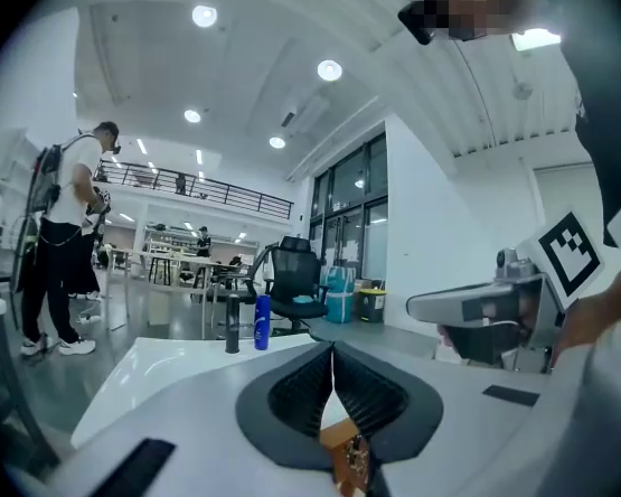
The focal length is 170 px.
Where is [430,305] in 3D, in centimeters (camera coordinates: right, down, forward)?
(10.8, 5.1, 12.6)

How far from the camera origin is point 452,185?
1.94 meters

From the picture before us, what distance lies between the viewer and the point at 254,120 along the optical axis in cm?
461.3

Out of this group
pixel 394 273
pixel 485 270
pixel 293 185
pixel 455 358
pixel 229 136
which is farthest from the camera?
pixel 293 185

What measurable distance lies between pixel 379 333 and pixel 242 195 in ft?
19.68

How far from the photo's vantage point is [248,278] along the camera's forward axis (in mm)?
1597

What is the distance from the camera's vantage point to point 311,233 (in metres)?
5.83

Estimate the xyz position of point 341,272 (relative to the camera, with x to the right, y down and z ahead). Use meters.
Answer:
(0.471, 0.364, 2.503)

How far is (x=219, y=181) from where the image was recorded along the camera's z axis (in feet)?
18.10

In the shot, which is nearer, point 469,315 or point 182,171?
point 469,315

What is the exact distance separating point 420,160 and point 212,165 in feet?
21.16

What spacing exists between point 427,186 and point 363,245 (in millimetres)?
1891

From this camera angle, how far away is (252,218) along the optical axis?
5783 millimetres

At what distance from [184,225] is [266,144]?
4151 mm

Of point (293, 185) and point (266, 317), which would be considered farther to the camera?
point (293, 185)

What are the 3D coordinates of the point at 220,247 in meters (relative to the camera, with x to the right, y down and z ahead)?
(-3.991, -0.058, 7.203)

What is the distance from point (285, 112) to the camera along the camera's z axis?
154.44 inches

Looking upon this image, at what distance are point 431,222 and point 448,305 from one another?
2735 mm

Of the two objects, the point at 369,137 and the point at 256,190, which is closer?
the point at 369,137

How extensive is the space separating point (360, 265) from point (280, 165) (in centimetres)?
521.5

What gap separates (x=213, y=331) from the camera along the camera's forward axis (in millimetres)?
1563

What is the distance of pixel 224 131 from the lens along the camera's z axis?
5002 mm

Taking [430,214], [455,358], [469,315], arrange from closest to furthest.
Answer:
[469,315] < [455,358] < [430,214]
